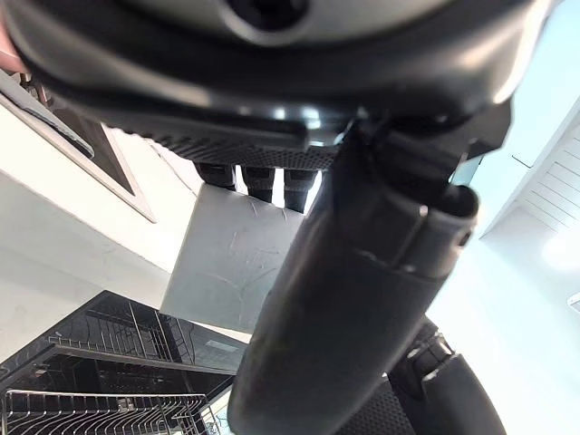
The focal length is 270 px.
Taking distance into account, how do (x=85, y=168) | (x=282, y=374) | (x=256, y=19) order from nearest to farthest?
(x=256, y=19) → (x=282, y=374) → (x=85, y=168)

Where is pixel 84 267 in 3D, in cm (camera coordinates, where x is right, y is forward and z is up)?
(-15.2, 19.3, -2.8)

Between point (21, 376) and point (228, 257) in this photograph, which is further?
point (21, 376)

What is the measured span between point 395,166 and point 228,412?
0.088 meters

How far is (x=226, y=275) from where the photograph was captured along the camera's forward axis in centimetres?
12.6

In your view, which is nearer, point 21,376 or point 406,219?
point 406,219

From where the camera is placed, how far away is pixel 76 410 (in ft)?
1.317

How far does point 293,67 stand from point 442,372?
5.22 inches

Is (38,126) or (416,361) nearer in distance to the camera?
(416,361)

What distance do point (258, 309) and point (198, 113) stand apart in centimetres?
10.0

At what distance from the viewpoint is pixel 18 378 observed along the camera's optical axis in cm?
29.2

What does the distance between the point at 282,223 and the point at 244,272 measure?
0.094ft

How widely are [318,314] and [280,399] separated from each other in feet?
0.095

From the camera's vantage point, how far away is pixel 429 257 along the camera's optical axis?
0.164ft

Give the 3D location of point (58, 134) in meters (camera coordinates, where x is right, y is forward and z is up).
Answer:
(-0.199, 0.223, 0.075)

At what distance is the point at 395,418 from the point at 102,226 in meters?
0.223

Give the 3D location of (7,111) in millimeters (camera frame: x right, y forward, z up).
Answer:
(-203, 186, 79)

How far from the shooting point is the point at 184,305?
13.0cm

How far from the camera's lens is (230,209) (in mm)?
125

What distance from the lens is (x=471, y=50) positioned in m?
0.040

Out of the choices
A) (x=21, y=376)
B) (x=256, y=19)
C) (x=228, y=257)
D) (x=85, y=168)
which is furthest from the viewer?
(x=21, y=376)

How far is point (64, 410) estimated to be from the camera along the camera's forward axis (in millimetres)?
383

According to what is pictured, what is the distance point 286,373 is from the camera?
0.215 ft
